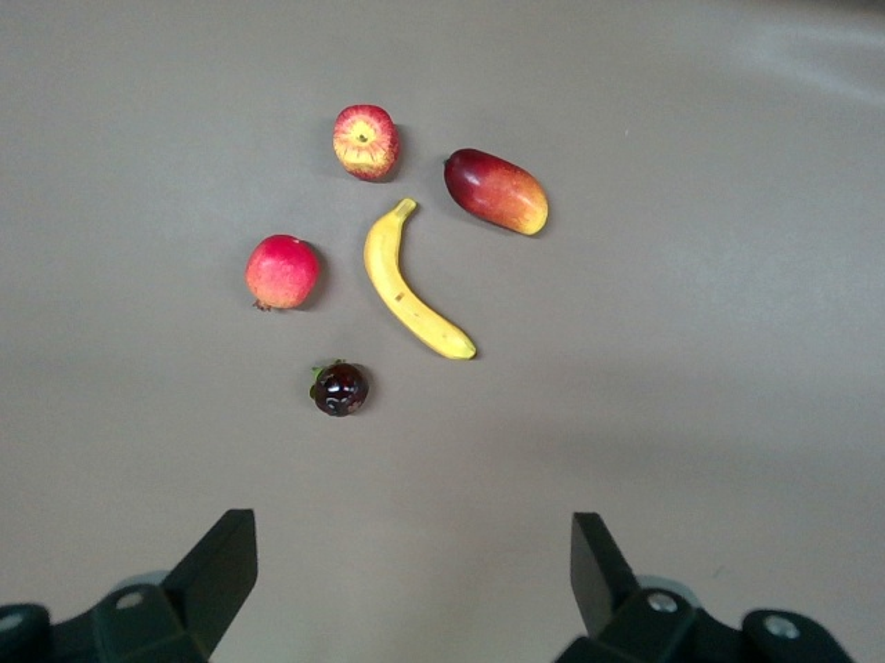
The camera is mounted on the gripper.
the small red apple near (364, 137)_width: 6.6 centimetres.
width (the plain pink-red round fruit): 7.5 centimetres.
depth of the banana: 58.8 centimetres.
